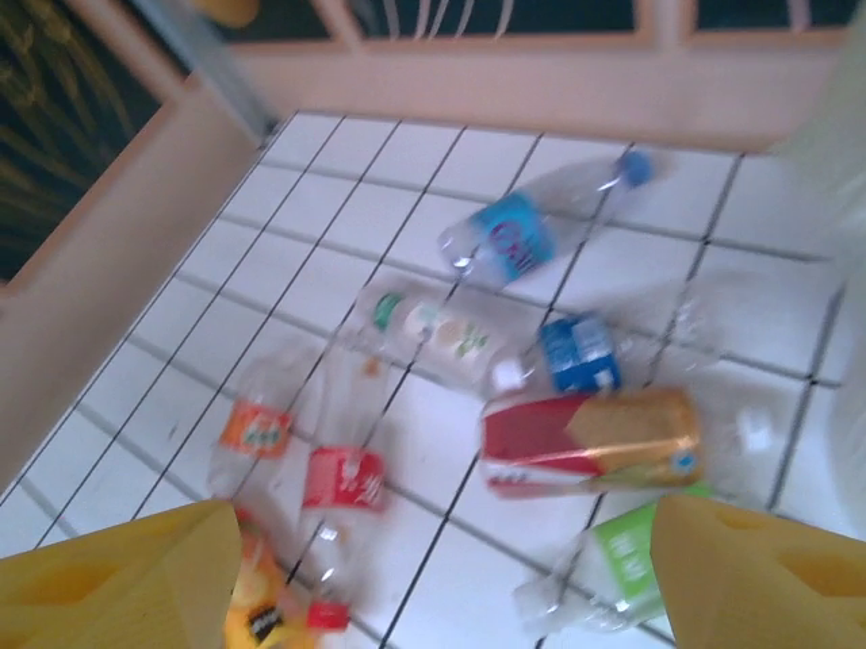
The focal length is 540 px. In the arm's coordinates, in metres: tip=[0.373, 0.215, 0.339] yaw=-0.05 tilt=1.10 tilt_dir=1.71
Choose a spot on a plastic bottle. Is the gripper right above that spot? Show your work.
Plastic bottle: at (253, 436)
Spot straight below the gripper: (612, 646)
Error right in the image ~ -0.268 m
Error up in the image ~ 0.164 m
Image right, in the arm's axes = (cos(yaw), sin(yaw)) = (cos(-0.05), sin(-0.05)) = (0.999, -0.050)
Image up, in the arm's axes = (-sin(yaw), cos(yaw)) = (0.050, 0.999)
Move = error right * image right + error up * image up = -0.268 * (0.999, -0.050) + 0.164 * (0.050, 0.999) = (-0.260, 0.177) m
Target = tip + move = (0.373, 0.215) + (-0.260, 0.177) = (0.113, 0.392) m
Length of the move = sqrt((-0.260)**2 + 0.177**2) = 0.315 m
Lined up (within 0.02 m)? 0.315 >= 0.02, so no
